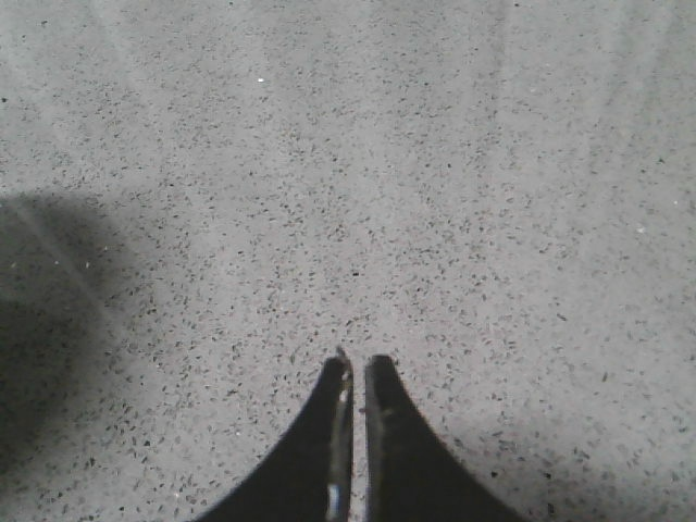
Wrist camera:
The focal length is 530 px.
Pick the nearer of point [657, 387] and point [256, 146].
Point [657, 387]
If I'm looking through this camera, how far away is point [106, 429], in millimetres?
211 mm
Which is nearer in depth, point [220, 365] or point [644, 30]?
Point [220, 365]
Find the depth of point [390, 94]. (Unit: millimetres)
337 mm
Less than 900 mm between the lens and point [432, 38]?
Yes
